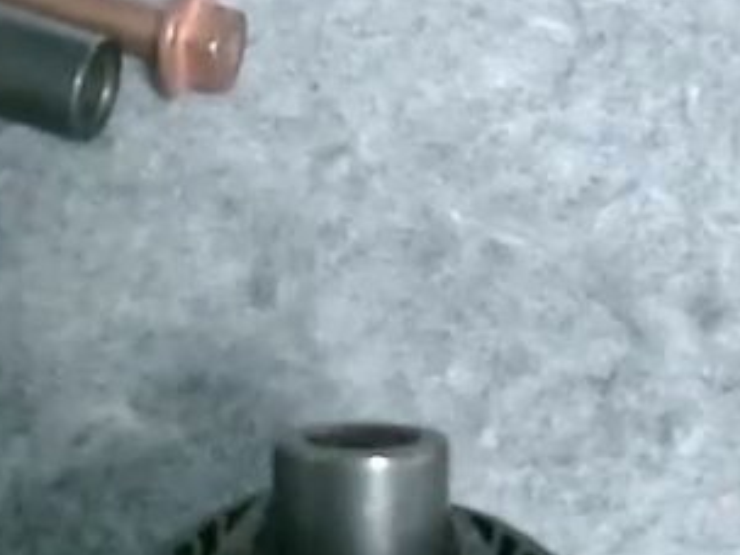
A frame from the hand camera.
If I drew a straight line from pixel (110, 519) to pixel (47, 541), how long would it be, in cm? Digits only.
0.9
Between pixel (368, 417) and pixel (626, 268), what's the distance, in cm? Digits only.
5.2
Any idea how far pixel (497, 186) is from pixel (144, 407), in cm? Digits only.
7.0
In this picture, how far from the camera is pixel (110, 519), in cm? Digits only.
15.4
